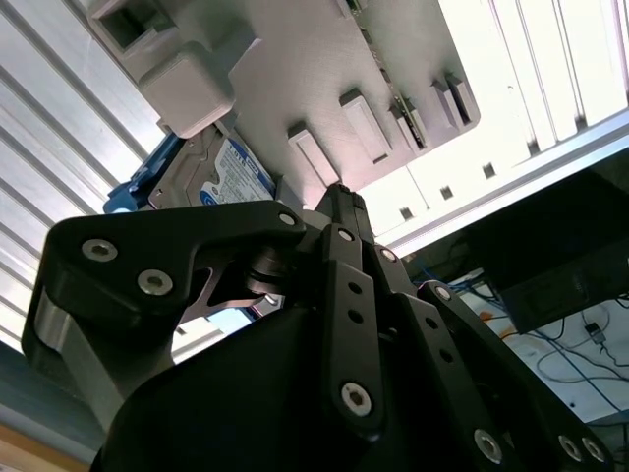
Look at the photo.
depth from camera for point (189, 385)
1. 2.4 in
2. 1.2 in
1
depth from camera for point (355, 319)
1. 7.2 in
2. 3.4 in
2
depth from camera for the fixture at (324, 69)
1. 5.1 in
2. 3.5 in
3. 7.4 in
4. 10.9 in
4
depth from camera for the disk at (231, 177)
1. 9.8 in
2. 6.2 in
1
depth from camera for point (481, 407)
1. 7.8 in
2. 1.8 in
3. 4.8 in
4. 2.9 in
4
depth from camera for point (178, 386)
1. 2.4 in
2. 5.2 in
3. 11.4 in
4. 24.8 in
1
